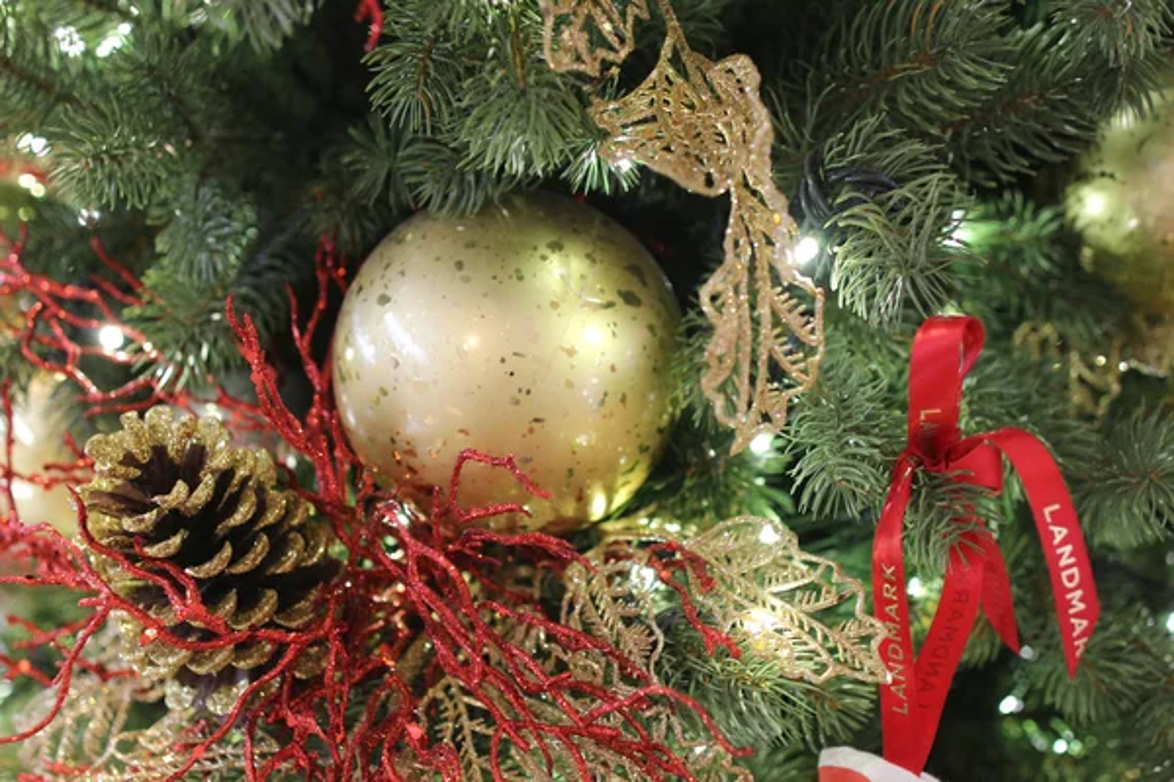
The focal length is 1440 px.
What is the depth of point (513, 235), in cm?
43.4
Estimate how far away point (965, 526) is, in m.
0.41
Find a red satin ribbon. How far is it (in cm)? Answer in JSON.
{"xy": [975, 552], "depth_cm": 41.7}
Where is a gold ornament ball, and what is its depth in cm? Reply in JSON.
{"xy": [509, 356], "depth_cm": 41.9}
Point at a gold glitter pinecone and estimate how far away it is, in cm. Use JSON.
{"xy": [208, 544], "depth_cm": 42.0}
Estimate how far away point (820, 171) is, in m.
0.42
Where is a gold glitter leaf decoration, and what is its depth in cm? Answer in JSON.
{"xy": [787, 603], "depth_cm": 42.0}
